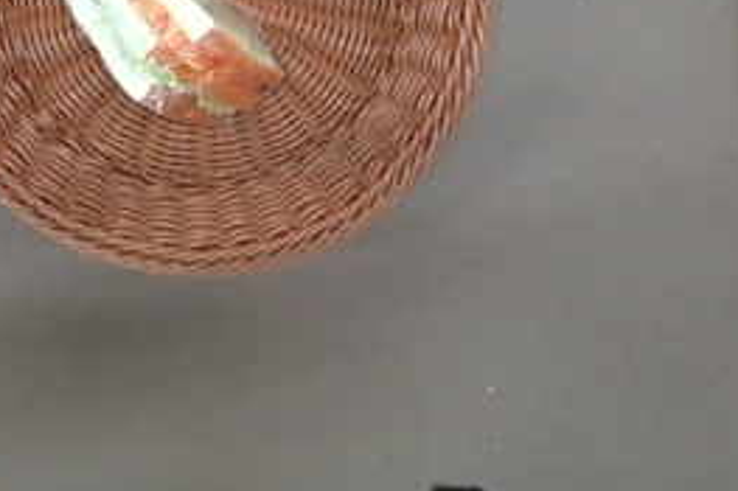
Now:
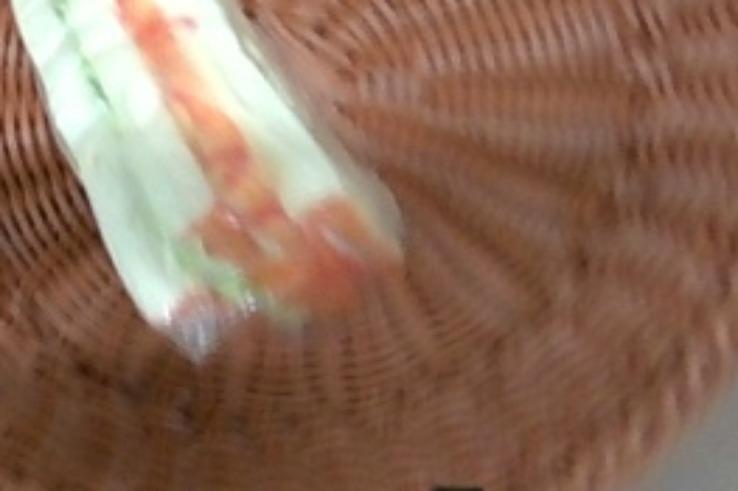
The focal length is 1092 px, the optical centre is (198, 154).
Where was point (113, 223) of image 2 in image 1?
[112, 60]
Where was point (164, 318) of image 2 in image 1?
[142, 100]
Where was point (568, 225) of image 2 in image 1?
[380, 43]
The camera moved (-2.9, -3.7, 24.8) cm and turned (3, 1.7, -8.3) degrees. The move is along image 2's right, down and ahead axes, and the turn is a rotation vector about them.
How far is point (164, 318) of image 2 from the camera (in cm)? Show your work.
Match in image 1: (142, 100)
Lens distortion: small
Without the rotation = (142, 100) rotated by (-3, -1.7, 8.3) degrees = (114, 147)
Shift in y = 147 − 318 = -171 px
Pixels from centre = 147 − 154 = -7 px
Depth = (focal length × move down − pixels from centre × move ahead) / shift = (1092 × (-3.7) − (-7) × 24.8) / (-171) = (-4040.4 − (-173.6)) / (-171) = -3866.8 / (-171) = 22.6 cm
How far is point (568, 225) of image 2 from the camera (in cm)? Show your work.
Match in image 1: (380, 43)
Lens distortion: small
Without the rotation = (380, 43) rotated by (-3, -1.7, 8.3) degrees = (356, 126)
Shift in x = 356 − 568 = -212 px
Pixels from centre = 356 − 198 = 158 px
Depth = (focal length × move right − pixels from centre × move ahead) / shift = (1092 × (-2.9) − 158 × 24.8) / (-212) = (-3166.8 − 3918.4) / (-212) = -7085.2 / (-212) = 33.4 cm
